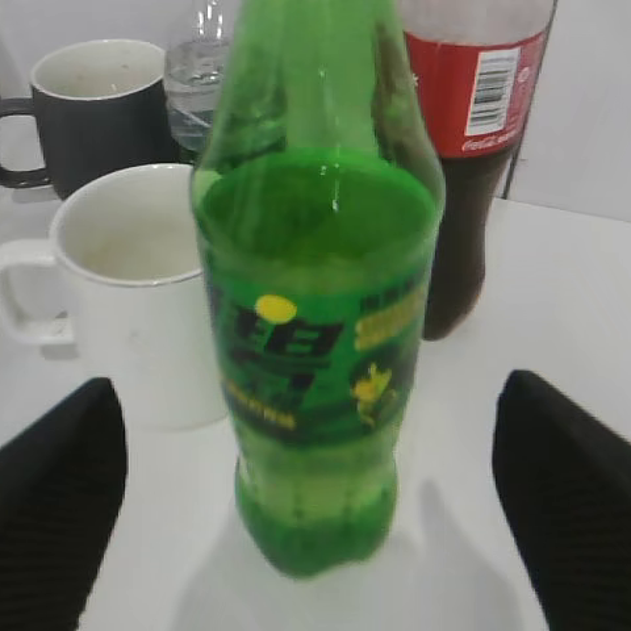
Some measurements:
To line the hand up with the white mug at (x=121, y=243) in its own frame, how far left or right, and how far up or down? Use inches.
left by 3.4 in / down by 1.3 in
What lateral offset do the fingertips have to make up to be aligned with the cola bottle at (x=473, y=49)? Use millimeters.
right by 62 mm
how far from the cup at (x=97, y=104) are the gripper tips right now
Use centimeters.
about 29.4 cm
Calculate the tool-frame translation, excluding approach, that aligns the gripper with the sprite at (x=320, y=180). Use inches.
right by 0.1 in / up by 1.5 in
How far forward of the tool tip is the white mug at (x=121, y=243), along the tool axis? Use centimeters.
about 18.9 cm
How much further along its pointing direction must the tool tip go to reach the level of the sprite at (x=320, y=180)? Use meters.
about 0.034 m
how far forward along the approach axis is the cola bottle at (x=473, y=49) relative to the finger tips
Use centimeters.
about 15.4 cm
